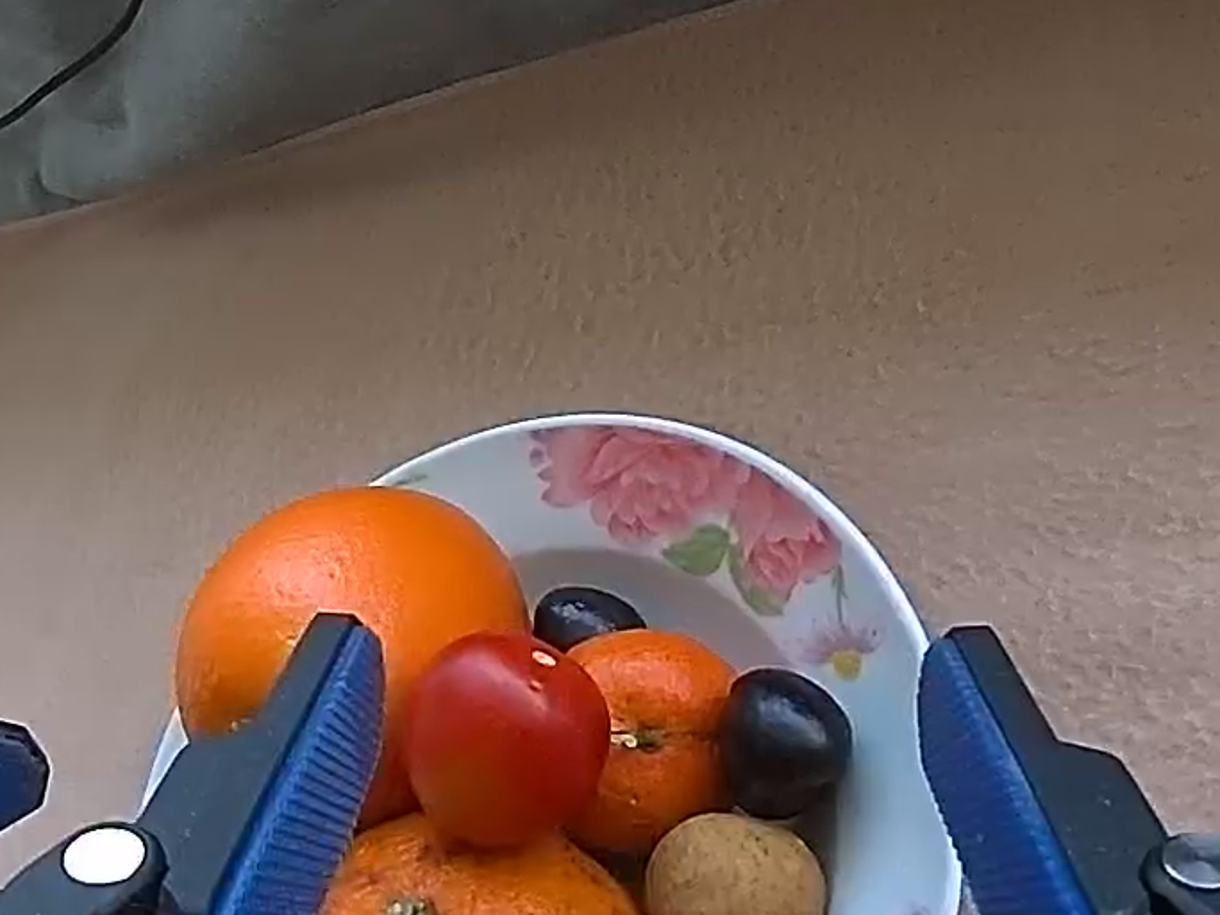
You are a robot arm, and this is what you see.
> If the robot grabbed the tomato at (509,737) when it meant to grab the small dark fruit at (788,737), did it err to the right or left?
left
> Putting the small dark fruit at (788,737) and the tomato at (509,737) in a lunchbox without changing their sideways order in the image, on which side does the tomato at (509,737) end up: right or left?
left
